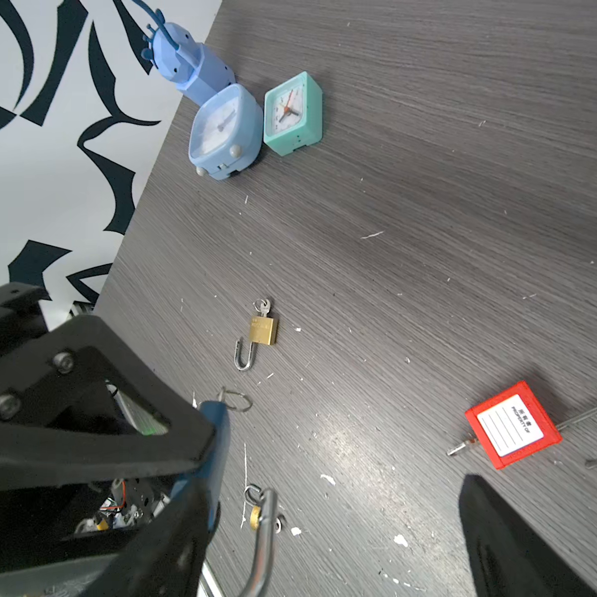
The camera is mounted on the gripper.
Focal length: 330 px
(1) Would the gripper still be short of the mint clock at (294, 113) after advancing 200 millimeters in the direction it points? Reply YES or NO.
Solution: YES
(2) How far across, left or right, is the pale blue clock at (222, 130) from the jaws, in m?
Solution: Left: 0.128 meters
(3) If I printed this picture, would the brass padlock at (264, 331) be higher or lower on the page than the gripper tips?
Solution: Higher
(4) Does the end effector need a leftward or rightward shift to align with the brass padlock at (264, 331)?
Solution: Left
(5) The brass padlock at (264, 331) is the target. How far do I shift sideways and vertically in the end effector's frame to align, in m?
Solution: Left: 0.075 meters and down: 0.101 meters
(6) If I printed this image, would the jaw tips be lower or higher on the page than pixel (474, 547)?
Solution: Higher
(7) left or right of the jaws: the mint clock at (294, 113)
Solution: Left
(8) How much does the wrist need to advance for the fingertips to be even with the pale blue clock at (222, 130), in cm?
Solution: 36.9 centimeters
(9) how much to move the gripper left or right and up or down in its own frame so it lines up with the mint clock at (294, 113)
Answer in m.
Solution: Left: 0.041 meters and up: 0.095 meters
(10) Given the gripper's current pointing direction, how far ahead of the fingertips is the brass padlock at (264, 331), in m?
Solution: 0.247 meters
